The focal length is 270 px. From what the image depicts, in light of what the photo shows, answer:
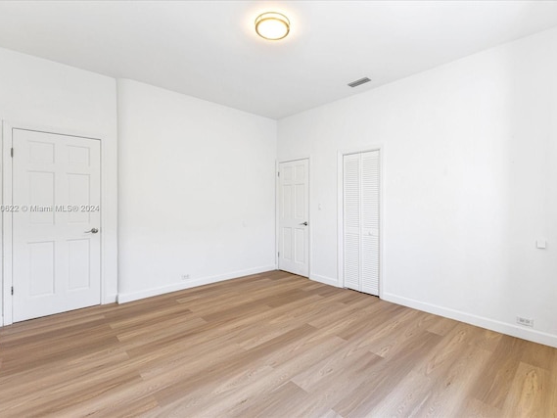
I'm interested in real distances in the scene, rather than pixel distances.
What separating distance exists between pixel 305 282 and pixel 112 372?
300 centimetres

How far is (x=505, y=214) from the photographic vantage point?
274cm

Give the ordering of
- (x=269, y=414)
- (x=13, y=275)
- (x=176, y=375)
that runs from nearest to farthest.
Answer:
(x=269, y=414) → (x=176, y=375) → (x=13, y=275)

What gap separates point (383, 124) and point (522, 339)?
2.85 meters

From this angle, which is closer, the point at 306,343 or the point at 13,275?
the point at 306,343

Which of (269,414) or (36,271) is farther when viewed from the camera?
(36,271)

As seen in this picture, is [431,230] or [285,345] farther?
[431,230]

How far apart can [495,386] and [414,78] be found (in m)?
3.29

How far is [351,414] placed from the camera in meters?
1.73

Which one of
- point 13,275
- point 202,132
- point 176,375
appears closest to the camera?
point 176,375

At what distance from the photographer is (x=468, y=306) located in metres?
2.99

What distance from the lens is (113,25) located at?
2.63 metres

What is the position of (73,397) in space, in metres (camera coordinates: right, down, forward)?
(-1.39, 1.29, 1.91)

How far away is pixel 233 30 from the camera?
263 centimetres

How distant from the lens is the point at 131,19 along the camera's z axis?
2.53 metres

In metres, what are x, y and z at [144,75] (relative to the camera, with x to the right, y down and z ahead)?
(-1.73, -1.73, 3.62)

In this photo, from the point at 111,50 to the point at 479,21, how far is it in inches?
145

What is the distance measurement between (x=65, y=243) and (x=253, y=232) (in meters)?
2.74

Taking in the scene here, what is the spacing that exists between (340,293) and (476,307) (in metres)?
1.68

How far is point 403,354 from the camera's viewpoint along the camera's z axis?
93.7 inches

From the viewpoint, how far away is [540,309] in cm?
254

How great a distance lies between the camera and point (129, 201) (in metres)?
3.80

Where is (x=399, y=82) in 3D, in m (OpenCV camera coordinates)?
(1.61, -1.67, 3.58)
